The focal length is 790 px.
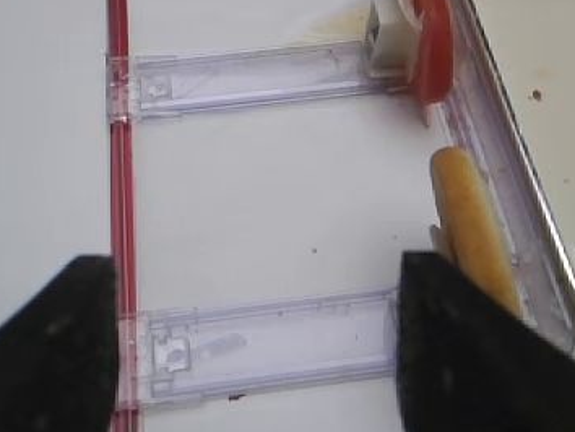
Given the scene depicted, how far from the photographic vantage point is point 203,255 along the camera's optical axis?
0.36 meters

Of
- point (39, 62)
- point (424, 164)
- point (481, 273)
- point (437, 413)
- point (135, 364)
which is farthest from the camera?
point (39, 62)

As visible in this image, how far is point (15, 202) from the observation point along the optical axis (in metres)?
0.37

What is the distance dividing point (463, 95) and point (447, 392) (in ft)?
1.06

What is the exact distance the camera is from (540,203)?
0.36m

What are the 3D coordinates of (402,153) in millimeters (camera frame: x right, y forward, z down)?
(56, 387, -30)

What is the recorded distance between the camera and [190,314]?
1.144 ft

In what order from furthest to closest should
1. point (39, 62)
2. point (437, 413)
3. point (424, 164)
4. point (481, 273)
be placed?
point (39, 62)
point (424, 164)
point (481, 273)
point (437, 413)

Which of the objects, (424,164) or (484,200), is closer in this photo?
(484,200)

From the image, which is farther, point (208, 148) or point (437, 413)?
point (208, 148)

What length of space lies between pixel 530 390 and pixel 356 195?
296 millimetres

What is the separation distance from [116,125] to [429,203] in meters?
0.16

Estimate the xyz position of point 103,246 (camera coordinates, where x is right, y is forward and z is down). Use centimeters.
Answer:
(-8.4, 36.2, 1.4)

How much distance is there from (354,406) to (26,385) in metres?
0.26

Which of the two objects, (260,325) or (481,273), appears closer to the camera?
(481,273)

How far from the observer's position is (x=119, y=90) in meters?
0.40

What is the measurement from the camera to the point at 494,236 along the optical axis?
26.4cm

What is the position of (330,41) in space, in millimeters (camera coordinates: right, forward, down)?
(23, 419, -93)

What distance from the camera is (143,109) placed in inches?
15.64

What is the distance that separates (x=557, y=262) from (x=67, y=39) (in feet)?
0.88

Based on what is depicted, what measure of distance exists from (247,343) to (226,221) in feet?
0.19

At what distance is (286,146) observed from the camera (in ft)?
1.27

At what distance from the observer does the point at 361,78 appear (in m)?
0.41
